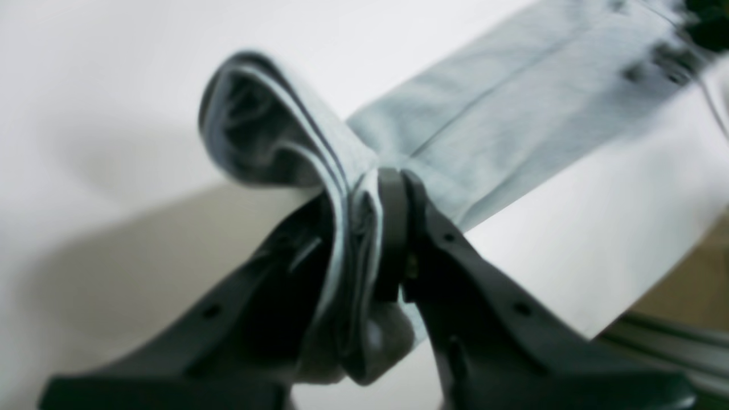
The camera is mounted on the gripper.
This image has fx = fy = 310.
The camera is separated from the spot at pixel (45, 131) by 0.21m.
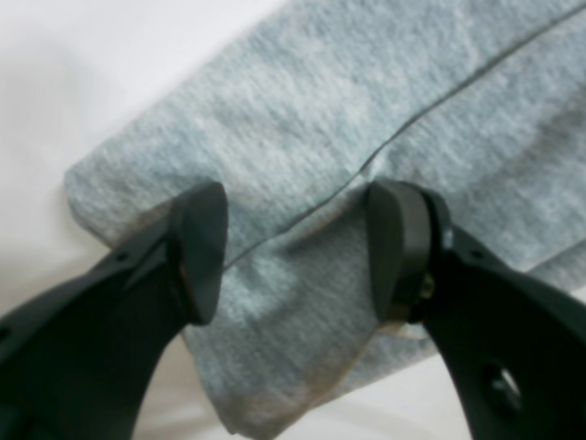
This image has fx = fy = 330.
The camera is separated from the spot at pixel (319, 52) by 0.12m.
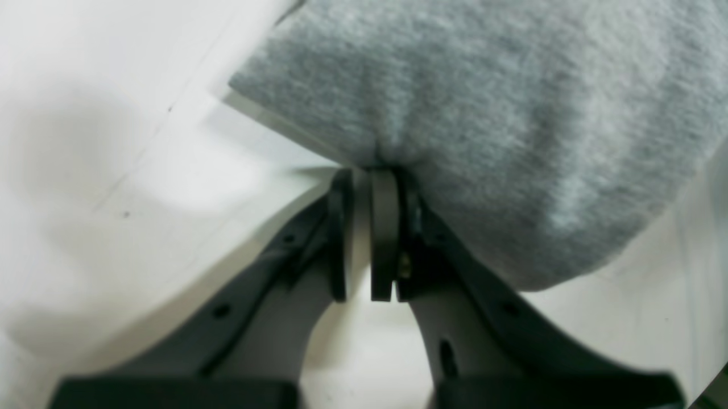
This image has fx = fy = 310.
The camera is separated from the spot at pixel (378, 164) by 0.11m.
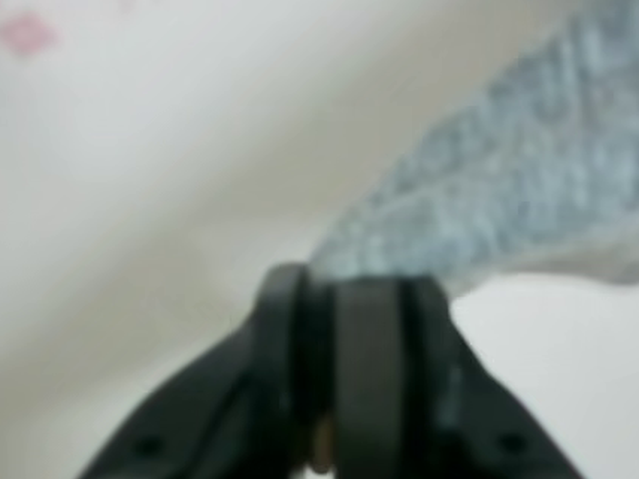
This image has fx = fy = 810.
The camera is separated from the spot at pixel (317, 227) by 0.27m.
